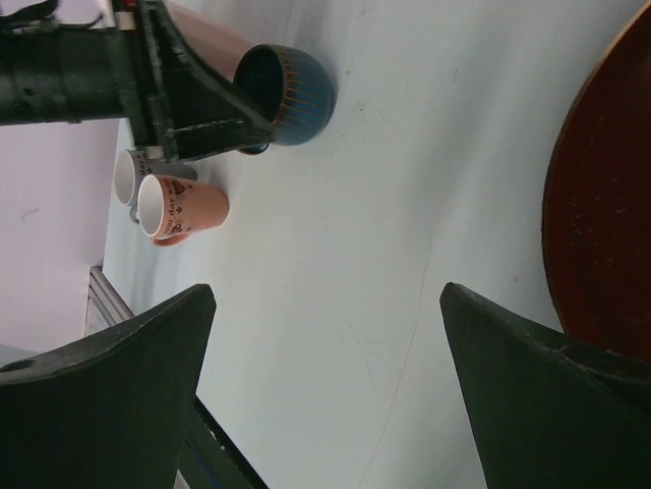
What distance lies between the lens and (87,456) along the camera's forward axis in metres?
0.075

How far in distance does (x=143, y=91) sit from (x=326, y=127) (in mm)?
168

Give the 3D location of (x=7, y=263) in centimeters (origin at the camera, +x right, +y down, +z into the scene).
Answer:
(-60.8, 3.1, 74.1)

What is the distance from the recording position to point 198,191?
1.488 ft

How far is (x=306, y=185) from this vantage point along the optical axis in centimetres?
39.4

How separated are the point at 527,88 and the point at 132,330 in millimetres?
264

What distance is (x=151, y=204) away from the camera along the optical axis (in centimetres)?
46.3

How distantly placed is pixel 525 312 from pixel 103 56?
0.313 meters

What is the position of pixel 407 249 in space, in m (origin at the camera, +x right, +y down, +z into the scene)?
(0.062, 0.002, 0.319)

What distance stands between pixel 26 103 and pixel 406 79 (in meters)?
0.259

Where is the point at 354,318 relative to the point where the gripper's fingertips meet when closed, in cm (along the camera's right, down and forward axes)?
(2.3, 4.7, 21.0)

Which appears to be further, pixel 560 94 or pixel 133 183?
pixel 133 183

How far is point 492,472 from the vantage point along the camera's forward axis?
0.105m

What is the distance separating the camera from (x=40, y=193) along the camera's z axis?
0.727m

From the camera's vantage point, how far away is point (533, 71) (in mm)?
250

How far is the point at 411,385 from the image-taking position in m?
0.321

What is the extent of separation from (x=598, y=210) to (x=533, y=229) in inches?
1.49

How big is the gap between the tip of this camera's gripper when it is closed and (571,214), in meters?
0.170

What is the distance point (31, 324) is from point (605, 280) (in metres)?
0.986

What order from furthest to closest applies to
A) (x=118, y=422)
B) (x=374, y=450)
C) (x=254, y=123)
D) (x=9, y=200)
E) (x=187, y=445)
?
1. (x=9, y=200)
2. (x=187, y=445)
3. (x=374, y=450)
4. (x=254, y=123)
5. (x=118, y=422)

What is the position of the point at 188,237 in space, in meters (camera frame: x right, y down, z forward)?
(-0.198, -0.013, 0.557)

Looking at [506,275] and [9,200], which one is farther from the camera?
[9,200]

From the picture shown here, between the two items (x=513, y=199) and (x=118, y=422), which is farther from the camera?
(x=513, y=199)

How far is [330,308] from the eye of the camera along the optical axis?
38.0 centimetres

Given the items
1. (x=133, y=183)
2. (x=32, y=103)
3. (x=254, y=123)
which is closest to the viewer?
(x=32, y=103)

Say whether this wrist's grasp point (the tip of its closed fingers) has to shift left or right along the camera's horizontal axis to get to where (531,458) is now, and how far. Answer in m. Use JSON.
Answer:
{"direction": "right", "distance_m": 0.045}

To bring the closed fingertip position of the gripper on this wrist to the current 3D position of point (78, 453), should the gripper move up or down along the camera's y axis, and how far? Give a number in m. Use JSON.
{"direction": "down", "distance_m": 0.021}
